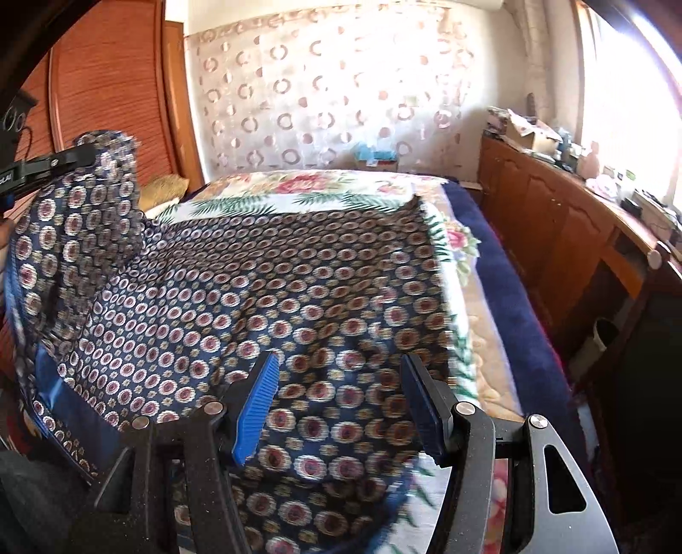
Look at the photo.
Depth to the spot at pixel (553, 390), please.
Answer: The range from the camera to the spot at pixel (553, 390) is 0.39 m.
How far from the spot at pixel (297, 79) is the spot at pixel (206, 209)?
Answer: Measured point to point, the spot at pixel (206, 209) and the spot at pixel (297, 79) are 1.85 m apart.
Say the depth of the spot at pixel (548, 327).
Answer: From where the picture was taken, the spot at pixel (548, 327) is about 1.05 m away.
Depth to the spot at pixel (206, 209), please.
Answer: The spot at pixel (206, 209) has a depth from the camera of 0.43 m.
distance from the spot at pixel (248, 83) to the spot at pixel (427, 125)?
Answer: A string stretched from the spot at pixel (248, 83) to the spot at pixel (427, 125) would measure 1.47 m.
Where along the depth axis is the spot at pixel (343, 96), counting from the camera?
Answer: In this image, the depth of the spot at pixel (343, 96) is roughly 1.62 m.
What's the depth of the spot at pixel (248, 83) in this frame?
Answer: The distance from the camera to the spot at pixel (248, 83) is 1.56 m.
